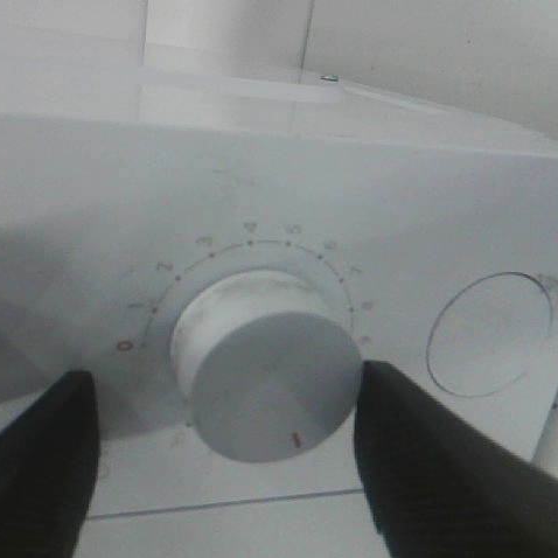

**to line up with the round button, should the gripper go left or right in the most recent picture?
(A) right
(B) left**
(A) right

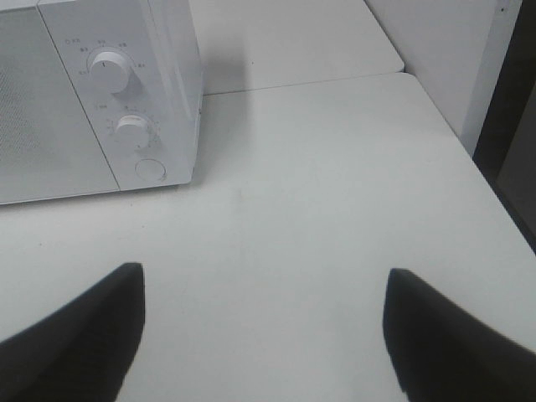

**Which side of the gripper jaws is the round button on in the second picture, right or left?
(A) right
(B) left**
(B) left

